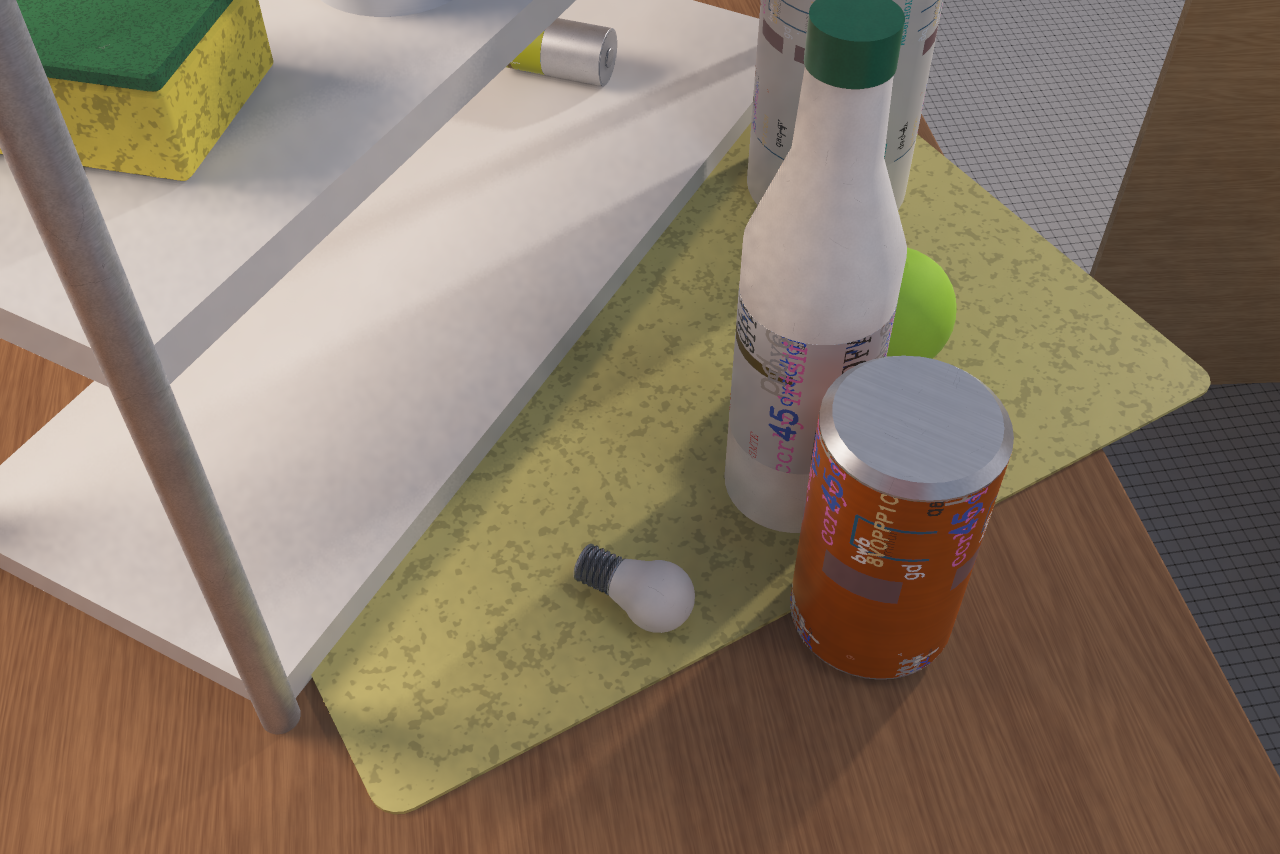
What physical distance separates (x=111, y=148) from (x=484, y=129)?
1.129ft

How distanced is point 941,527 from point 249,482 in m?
0.298

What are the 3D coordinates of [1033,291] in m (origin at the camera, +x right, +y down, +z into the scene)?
(0.201, -0.069, 0.659)

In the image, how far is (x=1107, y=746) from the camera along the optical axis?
49.3 cm

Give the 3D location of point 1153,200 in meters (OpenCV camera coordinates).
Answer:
(0.628, -0.277, 1.576)

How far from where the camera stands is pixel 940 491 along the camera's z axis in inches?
16.53

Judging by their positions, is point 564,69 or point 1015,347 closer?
point 1015,347

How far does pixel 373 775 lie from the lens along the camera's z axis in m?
0.483

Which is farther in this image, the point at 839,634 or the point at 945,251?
the point at 945,251

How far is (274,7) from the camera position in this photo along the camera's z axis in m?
0.475

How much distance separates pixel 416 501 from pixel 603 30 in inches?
12.76

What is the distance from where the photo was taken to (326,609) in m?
0.515

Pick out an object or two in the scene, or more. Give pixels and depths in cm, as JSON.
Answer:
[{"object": "battery", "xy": [571, 52], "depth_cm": 73.3}, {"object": "can", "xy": [895, 512], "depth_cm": 42.7}]

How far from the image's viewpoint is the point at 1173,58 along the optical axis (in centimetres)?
142.5

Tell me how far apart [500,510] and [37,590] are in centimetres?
19.6

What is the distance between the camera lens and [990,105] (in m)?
2.288

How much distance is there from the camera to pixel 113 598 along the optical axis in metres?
0.519

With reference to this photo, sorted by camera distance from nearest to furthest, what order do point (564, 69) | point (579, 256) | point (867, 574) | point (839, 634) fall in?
1. point (867, 574)
2. point (839, 634)
3. point (579, 256)
4. point (564, 69)
